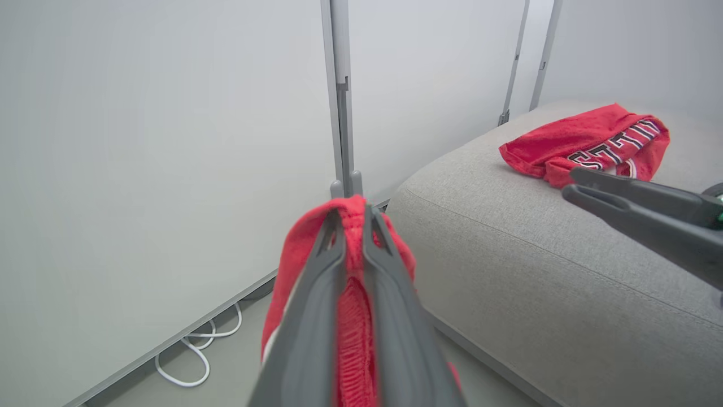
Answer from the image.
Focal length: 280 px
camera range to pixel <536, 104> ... 52.2in
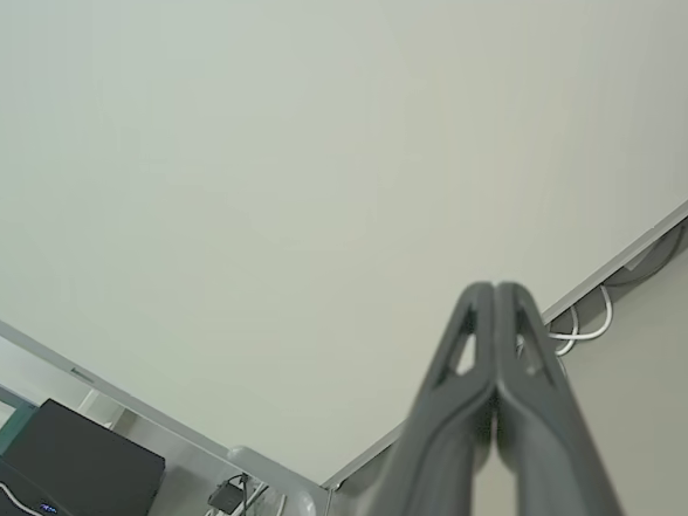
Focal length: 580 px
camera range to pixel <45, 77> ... 29.1in
